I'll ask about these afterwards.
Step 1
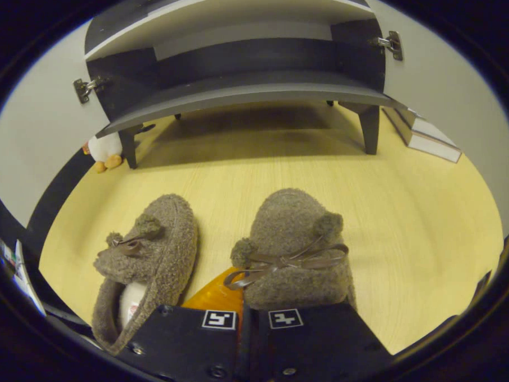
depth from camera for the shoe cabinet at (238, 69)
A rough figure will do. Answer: 356 millimeters
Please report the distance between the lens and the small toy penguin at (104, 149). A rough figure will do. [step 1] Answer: 312 millimeters
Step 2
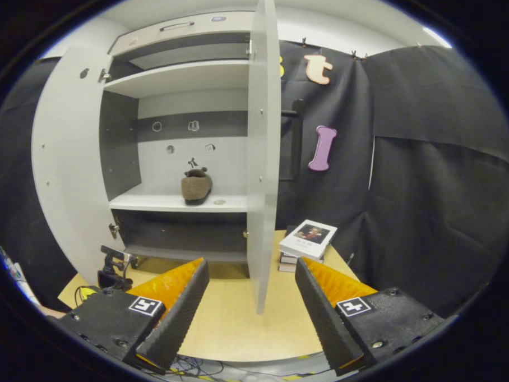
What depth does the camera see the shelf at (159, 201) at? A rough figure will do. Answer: 513 millimeters
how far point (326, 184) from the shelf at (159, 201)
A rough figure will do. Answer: 902 millimeters
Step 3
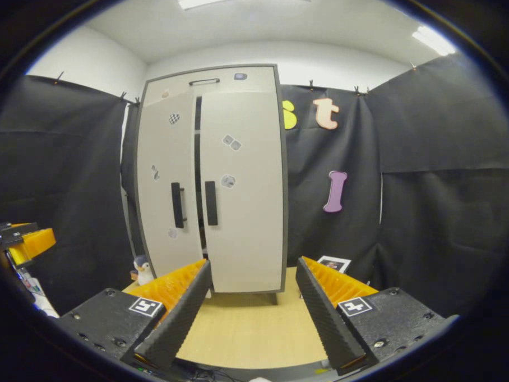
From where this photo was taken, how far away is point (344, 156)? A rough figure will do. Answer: 1068 millimeters
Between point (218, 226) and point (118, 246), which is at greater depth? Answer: point (118, 246)
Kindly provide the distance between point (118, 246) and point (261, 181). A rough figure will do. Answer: 1117 millimeters
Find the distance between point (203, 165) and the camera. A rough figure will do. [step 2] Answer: 721 millimeters
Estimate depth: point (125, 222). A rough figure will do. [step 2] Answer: 540 millimeters
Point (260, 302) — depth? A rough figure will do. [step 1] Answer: 84 millimeters
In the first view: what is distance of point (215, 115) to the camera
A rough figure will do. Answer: 447 millimeters
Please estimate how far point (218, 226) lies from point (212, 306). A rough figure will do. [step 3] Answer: 473 millimeters
